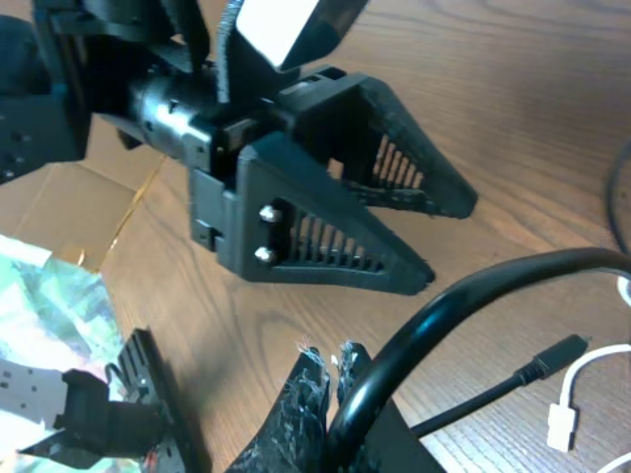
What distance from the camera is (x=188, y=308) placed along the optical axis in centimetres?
65.3

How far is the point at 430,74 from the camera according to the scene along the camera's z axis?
19.21 inches

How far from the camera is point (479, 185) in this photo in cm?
38.7

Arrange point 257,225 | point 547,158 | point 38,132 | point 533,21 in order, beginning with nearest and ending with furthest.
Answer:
1. point 257,225
2. point 38,132
3. point 547,158
4. point 533,21

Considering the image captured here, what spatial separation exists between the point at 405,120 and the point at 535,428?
0.752 feet

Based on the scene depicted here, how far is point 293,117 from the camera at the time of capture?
17.6 centimetres

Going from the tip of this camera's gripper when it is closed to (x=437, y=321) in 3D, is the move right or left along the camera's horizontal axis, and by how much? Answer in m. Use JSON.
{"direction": "right", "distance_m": 0.021}

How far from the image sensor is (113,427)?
0.487m

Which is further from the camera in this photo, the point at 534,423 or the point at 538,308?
the point at 538,308

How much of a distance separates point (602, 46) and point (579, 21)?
0.042 m

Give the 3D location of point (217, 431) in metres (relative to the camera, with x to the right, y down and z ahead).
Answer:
(-0.115, 0.229, 0.501)

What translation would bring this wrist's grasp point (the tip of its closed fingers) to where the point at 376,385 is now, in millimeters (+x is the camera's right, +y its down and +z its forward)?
(9, -10, -26)

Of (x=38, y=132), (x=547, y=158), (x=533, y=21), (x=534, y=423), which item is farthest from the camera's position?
(x=533, y=21)

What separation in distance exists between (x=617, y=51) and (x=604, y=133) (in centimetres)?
7.8

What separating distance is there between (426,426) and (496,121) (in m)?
0.281

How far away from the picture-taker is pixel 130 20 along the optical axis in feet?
0.607

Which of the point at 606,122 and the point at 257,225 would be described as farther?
the point at 606,122

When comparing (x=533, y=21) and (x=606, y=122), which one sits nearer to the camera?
(x=606, y=122)

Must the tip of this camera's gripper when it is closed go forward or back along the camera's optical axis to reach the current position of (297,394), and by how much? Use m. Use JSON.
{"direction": "back", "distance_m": 0.018}

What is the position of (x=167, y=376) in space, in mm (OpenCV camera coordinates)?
(-214, 203, 620)

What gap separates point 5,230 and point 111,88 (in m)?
0.840

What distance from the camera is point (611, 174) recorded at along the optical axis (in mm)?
313

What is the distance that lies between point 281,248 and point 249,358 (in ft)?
1.211

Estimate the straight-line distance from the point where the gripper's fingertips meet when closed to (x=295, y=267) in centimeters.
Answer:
8.5

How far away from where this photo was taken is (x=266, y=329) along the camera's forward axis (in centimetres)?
51.3

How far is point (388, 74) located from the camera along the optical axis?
1.777 feet

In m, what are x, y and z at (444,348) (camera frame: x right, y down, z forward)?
(0.107, 0.093, 0.351)
